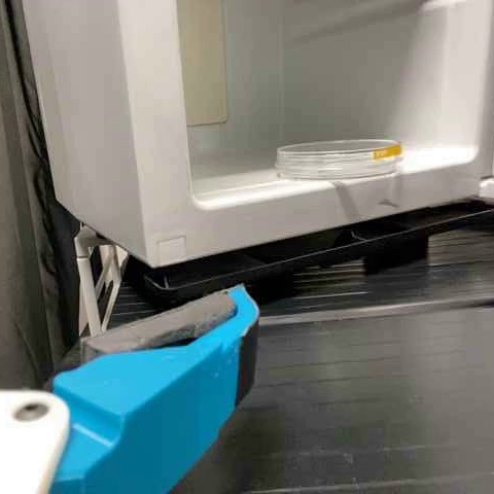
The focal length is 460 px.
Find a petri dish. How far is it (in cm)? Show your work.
Position in the image: (340, 156)
Opposite edges: (276, 163), (401, 157)
Size in pixels = sqrt((401 - 276)^2 + (163 - 157)^2) = 125 px
Real size: about 8.9 cm
Depth = focal length * real size / size in pixels = 460 * 8.9 / 125 = 32.8 cm
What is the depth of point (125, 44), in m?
0.241
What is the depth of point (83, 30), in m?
0.295
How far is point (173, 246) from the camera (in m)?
0.286
